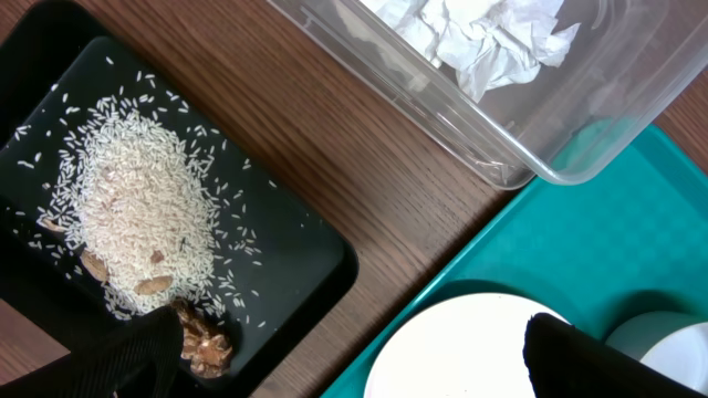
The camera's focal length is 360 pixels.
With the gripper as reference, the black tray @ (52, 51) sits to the left.
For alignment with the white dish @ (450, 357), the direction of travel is right.
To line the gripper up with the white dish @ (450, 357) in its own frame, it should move 8 cm right and 17 cm down.
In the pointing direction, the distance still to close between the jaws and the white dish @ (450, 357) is 14 cm.
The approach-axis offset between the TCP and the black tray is 20 cm.
